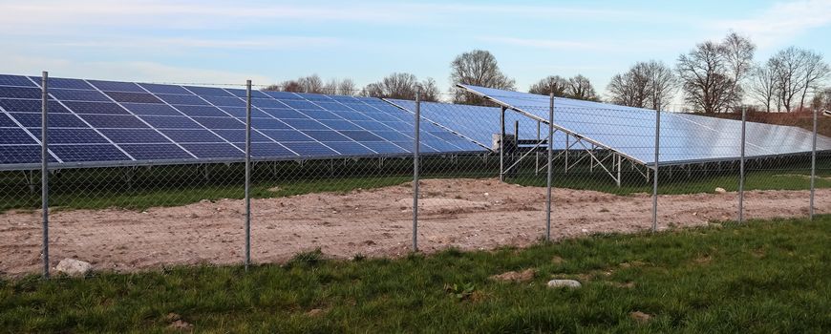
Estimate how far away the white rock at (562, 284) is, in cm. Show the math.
Edge pixels: (546, 284), (581, 285)
Real size: about 34.9 cm
Size in pixels = sqrt((581 - 546)^2 + (285 - 284)^2) = 35 px
Focal length: about 610 px
Distance from the camera = focal length * real size / size in pixels = 610 * 34.9 / 35 = 608.3 cm
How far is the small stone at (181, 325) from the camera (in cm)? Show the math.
Edge pixels: (167, 326), (192, 326)
Real size: about 20.3 cm
Size in pixels = 192 - 167 = 25 px
Distance from the camera = focal length * real size / size in pixels = 610 * 20.3 / 25 = 495.3 cm
